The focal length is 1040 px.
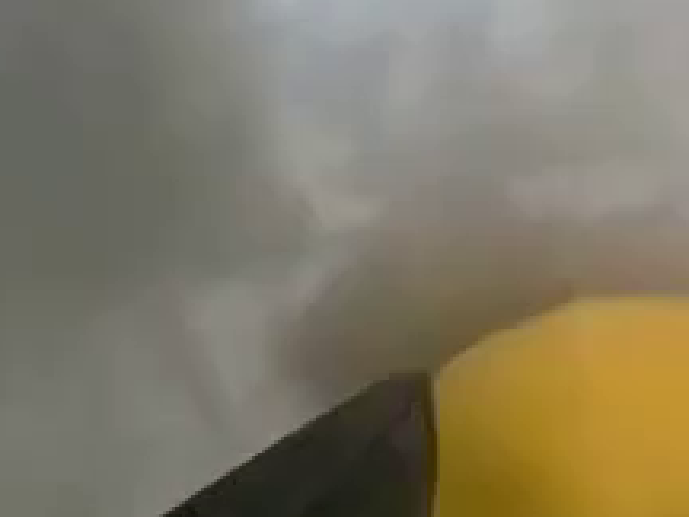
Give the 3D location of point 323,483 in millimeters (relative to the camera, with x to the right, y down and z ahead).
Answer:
(-1, 17, 80)

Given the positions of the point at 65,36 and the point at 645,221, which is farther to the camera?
the point at 645,221

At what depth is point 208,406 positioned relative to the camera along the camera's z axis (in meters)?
0.14

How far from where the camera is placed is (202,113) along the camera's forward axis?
5.07 inches

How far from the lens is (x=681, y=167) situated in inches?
5.71

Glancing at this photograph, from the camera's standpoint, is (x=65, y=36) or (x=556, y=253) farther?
(x=556, y=253)

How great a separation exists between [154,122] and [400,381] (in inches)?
1.80

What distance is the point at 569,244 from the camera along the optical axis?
0.14 meters

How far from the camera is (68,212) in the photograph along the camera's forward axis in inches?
5.09

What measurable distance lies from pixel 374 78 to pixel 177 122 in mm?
24

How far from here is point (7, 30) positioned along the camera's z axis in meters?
0.12

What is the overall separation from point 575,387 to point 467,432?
14 mm

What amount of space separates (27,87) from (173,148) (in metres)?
0.02

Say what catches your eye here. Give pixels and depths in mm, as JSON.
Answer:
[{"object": "yellow lemon", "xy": [642, 502], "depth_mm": 116}]

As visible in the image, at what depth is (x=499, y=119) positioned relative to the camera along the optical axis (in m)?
0.14

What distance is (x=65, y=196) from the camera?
5.06 inches

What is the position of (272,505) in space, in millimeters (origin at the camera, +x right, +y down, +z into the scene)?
(-5, 18, 78)
